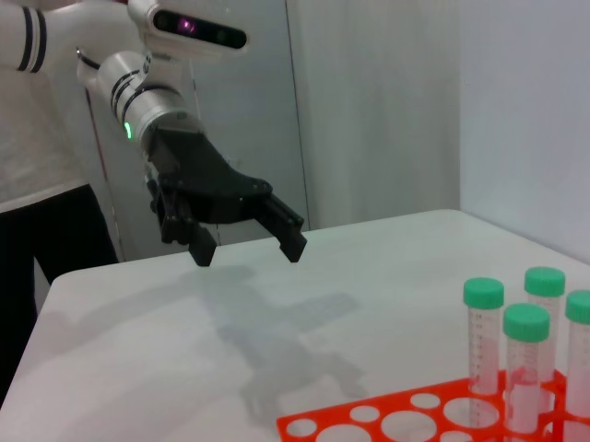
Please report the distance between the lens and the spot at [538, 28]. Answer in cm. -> 66.5 cm.
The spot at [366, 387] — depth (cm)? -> 43.2 cm.
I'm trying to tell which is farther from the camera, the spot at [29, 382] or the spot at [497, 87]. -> The spot at [497, 87].
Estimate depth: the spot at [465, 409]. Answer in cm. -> 32.6 cm.
